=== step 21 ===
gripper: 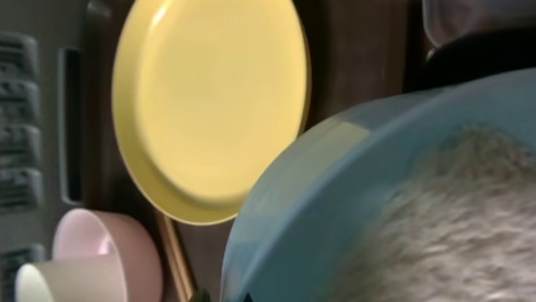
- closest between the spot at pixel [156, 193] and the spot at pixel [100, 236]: The spot at pixel [156, 193]
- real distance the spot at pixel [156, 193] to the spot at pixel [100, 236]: 106 mm
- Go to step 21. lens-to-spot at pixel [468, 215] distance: 136 mm
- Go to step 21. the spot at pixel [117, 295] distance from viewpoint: 327 mm
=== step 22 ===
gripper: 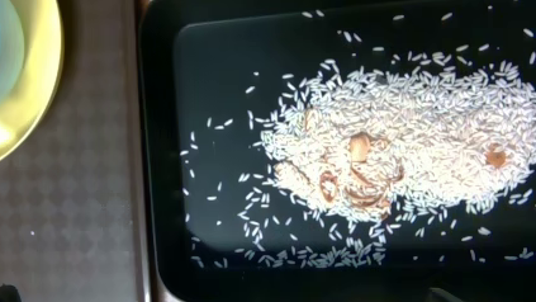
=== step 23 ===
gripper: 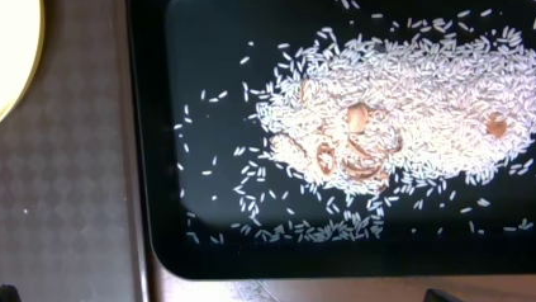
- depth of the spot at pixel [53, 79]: 268 mm
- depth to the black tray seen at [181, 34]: 265 mm
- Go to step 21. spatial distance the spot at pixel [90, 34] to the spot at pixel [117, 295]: 243 mm
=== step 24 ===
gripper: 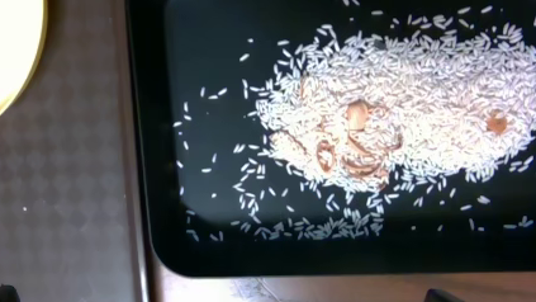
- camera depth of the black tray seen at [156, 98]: 257 mm
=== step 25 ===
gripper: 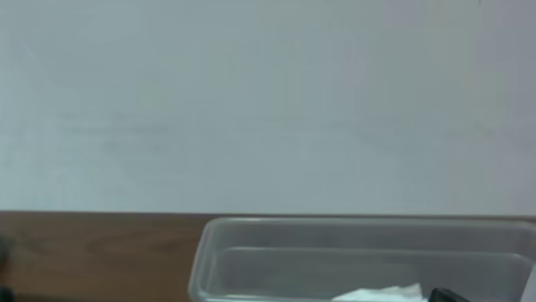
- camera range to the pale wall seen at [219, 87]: 604 mm
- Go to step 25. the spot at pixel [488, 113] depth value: 625 mm
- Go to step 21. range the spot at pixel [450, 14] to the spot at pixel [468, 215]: 104 mm
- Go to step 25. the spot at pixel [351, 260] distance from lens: 431 mm
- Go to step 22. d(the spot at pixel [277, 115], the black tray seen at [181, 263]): 118 mm
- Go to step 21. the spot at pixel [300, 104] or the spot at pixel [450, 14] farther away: The spot at pixel [300, 104]
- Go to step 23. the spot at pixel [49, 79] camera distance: 268 mm
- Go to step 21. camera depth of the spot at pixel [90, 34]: 380 mm
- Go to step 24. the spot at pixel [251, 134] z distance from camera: 269 mm
